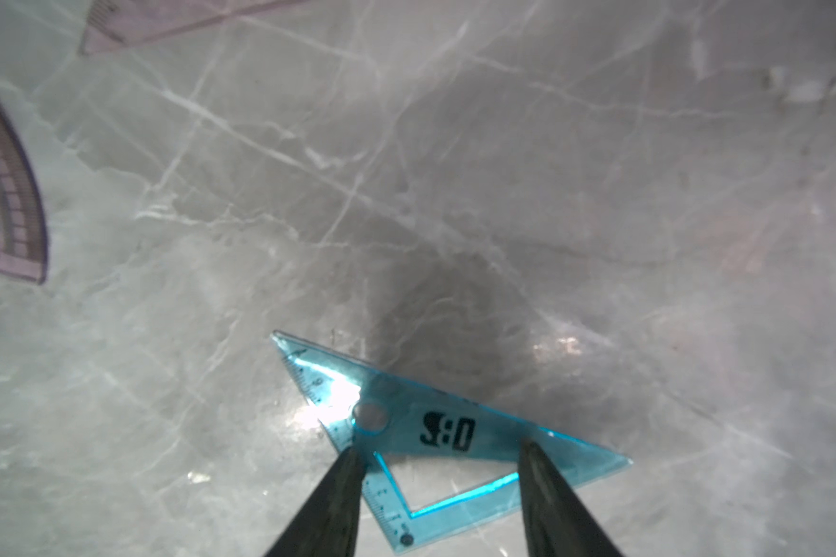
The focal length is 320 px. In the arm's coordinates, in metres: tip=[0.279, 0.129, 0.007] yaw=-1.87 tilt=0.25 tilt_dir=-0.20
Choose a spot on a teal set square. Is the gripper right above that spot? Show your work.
Teal set square: pixel (445, 425)
Where the gripper would land: (434, 457)
Offset right in the picture ~ 0.003 m
Offset up in the picture ~ 0.010 m
Picture right, in the arm's axes = (cos(yaw), sin(yaw)) = (cos(-1.87), sin(-1.87)) = (-0.295, -0.956)
Picture up, in the arm's axes = (-sin(yaw), cos(yaw)) = (0.956, -0.295)
Move = offset right * picture right + offset up * picture up = 0.003 * (-0.295, -0.956) + 0.010 * (0.956, -0.295) = (0.009, -0.006) m
Target = tip + move = (0.279, 0.129) + (0.009, -0.006) = (0.288, 0.123) m
Length of the move = sqrt(0.009**2 + (-0.006)**2) = 0.011 m
Lined up (within 0.02 m)? 0.011 < 0.02, so yes
